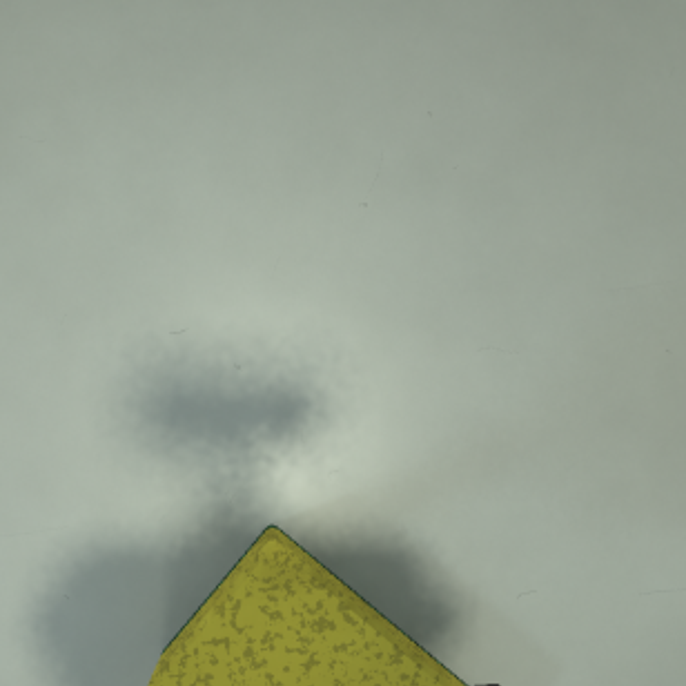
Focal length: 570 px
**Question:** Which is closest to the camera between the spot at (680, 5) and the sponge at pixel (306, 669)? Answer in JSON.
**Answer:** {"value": "sponge at pixel (306, 669)"}

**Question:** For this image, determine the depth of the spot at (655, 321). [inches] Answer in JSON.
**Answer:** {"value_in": 8.9}

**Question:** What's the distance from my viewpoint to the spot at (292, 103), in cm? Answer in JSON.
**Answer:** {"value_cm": 21.8}

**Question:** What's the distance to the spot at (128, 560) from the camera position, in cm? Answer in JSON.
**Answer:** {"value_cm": 18.5}

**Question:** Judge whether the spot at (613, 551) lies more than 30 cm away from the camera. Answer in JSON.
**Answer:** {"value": false}

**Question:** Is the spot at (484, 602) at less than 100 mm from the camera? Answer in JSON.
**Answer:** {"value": false}

